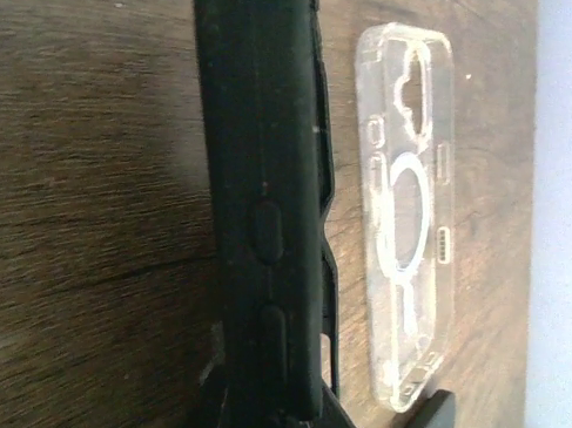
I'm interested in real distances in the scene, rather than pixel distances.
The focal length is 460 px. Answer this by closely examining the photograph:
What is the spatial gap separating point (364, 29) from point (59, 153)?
0.127m

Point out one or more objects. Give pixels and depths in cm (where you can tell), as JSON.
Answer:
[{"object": "black phone case", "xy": [262, 172], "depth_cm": 4.9}, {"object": "clear case", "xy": [409, 214]}, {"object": "wooden table", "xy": [32, 172], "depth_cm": 7.3}]

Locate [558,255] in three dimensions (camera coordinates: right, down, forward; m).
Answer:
(0.321, 0.049, 0.555)

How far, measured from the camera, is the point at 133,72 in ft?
0.290

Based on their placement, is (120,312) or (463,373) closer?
(120,312)

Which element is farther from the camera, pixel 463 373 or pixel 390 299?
pixel 463 373

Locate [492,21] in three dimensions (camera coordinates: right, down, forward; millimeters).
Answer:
(144, -134, 329)

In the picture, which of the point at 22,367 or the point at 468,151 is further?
the point at 468,151

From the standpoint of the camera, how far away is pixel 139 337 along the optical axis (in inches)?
3.61

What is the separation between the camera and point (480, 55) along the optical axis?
30.6cm

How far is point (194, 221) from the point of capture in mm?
103

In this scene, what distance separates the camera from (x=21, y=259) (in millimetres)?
72

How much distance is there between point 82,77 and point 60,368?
0.052 meters

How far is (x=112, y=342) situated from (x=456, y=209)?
23.2cm

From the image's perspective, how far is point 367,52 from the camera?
166mm

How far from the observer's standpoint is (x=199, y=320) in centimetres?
10.6

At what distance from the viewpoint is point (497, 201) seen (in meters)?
0.368

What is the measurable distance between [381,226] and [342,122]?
4.8 centimetres
